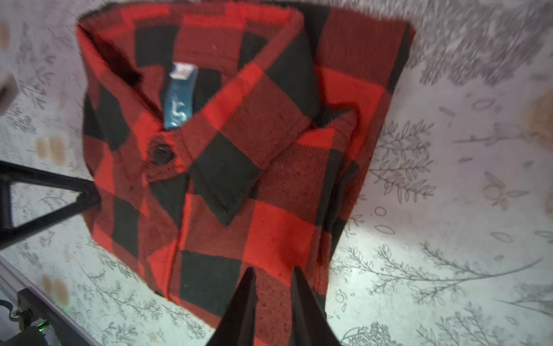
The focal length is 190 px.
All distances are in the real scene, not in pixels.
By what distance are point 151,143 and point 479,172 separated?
18.7cm

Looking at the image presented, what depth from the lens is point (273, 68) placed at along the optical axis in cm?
9.5

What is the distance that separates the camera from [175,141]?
10.8cm

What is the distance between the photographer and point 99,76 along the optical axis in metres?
0.13

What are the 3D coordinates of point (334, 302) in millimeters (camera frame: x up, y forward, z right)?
(-92, 142, 45)

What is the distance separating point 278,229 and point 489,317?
0.423 feet

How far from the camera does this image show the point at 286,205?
0.11 m

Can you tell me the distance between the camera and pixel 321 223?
4.22 inches

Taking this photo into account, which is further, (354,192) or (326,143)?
(354,192)

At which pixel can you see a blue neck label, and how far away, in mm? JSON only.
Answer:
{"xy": [180, 95], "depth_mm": 110}

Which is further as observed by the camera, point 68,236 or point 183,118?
point 68,236

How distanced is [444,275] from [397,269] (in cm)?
2.4

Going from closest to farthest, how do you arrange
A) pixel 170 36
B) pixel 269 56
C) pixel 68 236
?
1. pixel 269 56
2. pixel 170 36
3. pixel 68 236

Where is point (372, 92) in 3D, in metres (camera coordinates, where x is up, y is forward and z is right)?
(0.036, 0.099, 0.051)

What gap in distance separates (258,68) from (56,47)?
302 mm

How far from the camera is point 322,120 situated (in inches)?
4.15

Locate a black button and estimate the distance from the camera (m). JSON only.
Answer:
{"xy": [162, 154], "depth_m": 0.114}

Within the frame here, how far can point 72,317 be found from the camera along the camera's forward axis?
0.29 meters

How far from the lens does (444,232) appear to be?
114 millimetres
